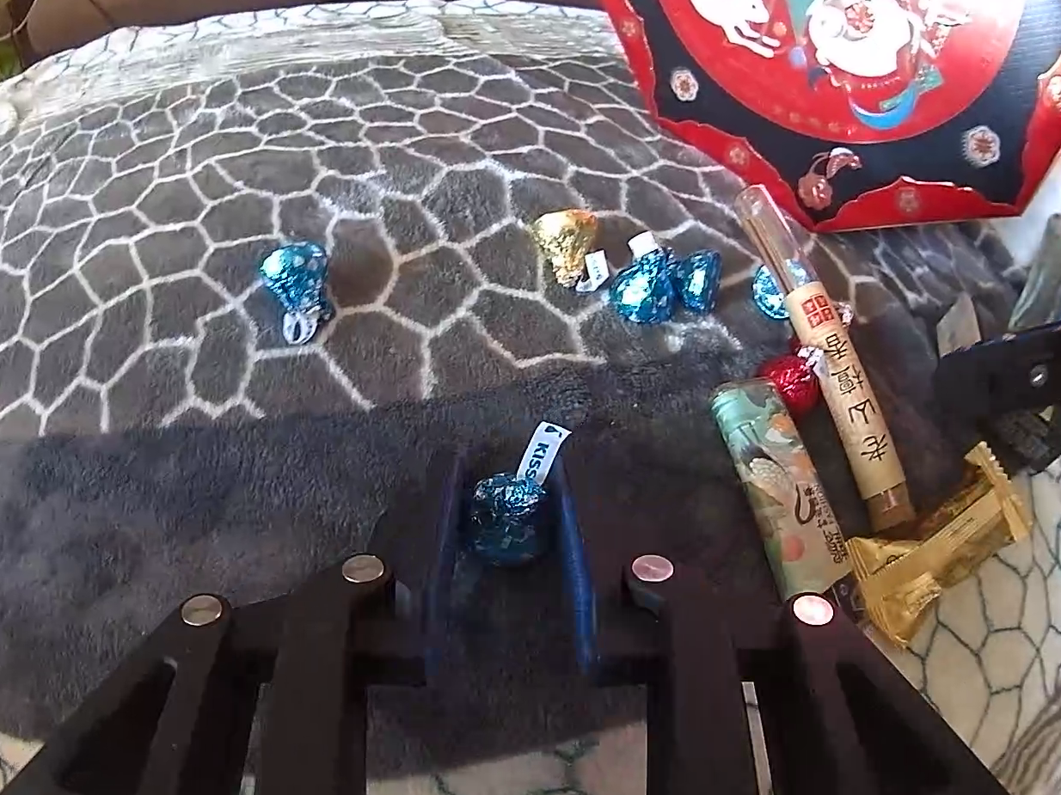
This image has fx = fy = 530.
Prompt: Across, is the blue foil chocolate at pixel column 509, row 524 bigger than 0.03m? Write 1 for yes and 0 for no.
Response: 0

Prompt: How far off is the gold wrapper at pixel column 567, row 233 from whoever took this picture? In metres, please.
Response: approximately 0.168m

